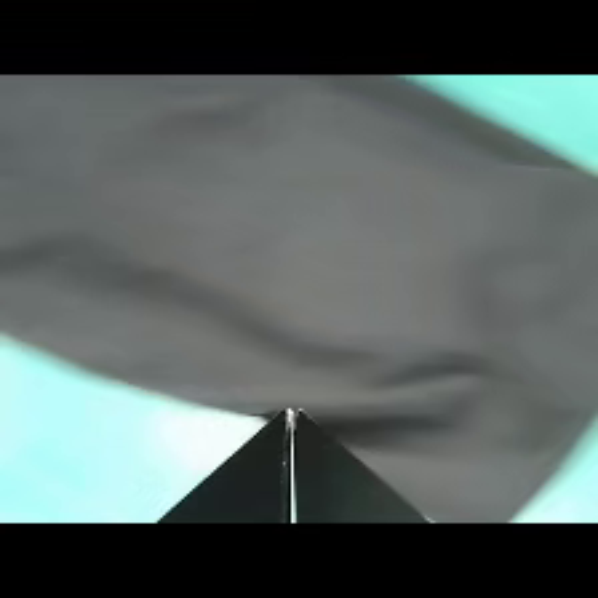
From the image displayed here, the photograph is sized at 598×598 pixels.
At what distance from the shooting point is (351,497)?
112 millimetres

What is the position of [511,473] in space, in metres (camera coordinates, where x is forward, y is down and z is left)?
(0.401, 0.093, -0.164)

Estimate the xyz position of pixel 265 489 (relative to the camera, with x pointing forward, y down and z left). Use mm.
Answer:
(117, 30, -1)

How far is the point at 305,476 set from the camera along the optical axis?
0.432ft

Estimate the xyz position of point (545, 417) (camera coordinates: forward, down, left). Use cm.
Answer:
(38.3, 5.4, -17.9)

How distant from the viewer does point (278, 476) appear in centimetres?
12.7

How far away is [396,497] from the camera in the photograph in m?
0.113

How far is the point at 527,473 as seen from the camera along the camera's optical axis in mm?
398

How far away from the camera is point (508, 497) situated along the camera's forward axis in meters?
0.406

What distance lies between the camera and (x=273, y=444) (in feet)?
0.461

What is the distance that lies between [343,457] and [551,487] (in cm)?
32.5

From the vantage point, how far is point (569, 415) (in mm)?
381

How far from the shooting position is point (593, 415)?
37.8 cm
